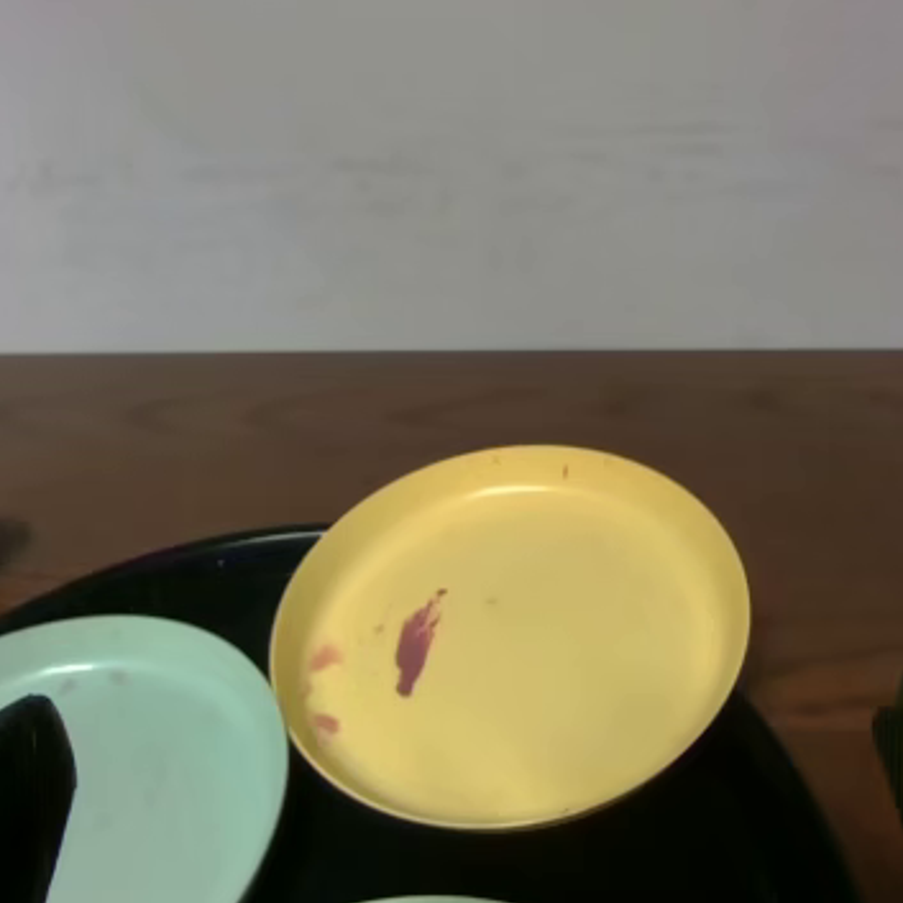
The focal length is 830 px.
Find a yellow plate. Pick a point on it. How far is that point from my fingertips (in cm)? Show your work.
Where the fingertips would meet: pixel (451, 751), depth ≈ 9.5 cm
Yellow plate: pixel (515, 625), depth ≈ 33.3 cm
Ahead = object depth − fingertip depth = 33.3 − 9.5 = 23.8 cm
Right of the fingertips ≈ 2.5 cm
Down from the fingertips ≈ 3.7 cm
Total distance = √(ahead² + right² + down²) = √(23.8² + 2.5² + 3.7²) = 24.2 cm
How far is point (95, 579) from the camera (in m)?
0.38
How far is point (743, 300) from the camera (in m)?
0.57
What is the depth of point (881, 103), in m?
0.50
